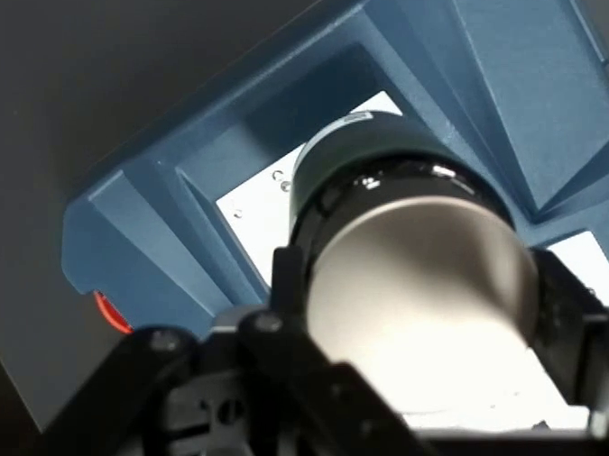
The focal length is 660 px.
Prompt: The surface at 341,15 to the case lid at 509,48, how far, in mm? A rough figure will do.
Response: Best guess: 76 millimeters.

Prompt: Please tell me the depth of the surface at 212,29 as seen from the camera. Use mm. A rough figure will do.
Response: It's about 377 millimeters away.

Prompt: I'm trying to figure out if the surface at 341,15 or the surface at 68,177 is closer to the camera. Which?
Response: The surface at 341,15 is closer.

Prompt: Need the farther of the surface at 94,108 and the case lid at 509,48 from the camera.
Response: The surface at 94,108 is further.

